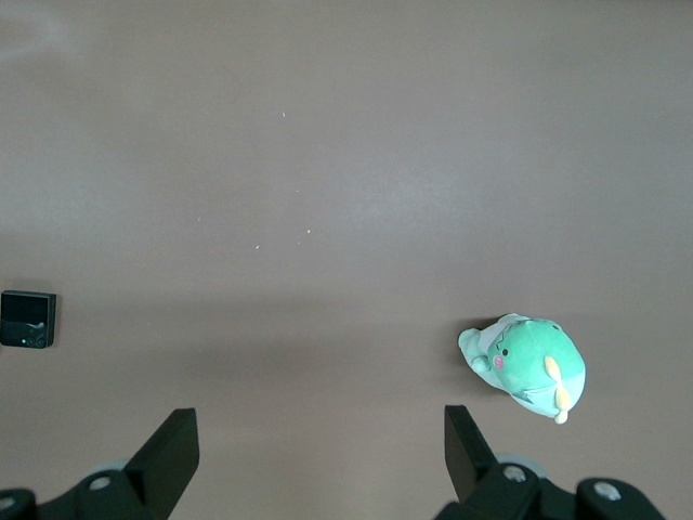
Once the picture is given a quarter turn to the left, is the phone positioned higher or lower than the green plush toy?
A: higher
B: lower
B

If this photo were mirrored left-to-right, would the phone then appear to the left of the green plush toy?
A: no
B: yes
A

